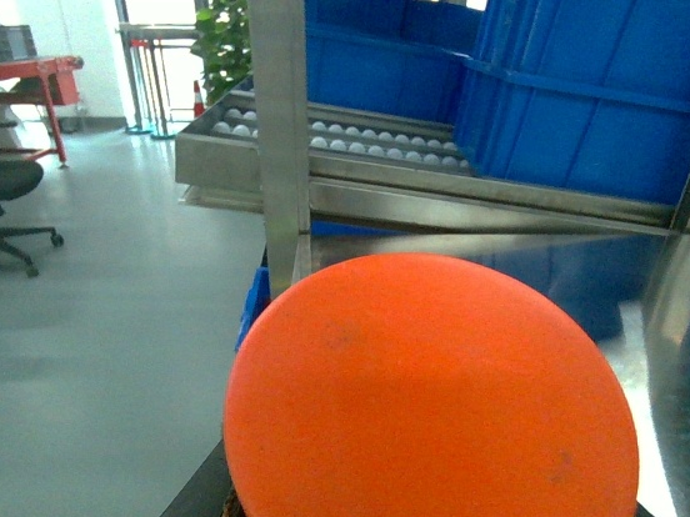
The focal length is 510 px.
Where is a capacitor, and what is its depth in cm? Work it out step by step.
Pixel: (433, 425)
Edge pixels: (224, 426), (634, 426)
Size in the image = 634 - 224 = 410 px
True size: about 5.3 cm
Depth = focal length * true size / size in the image = 510 * 5.3 / 410 = 6.6 cm
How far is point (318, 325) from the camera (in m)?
0.065
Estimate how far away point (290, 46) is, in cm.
60.2
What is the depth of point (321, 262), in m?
0.650
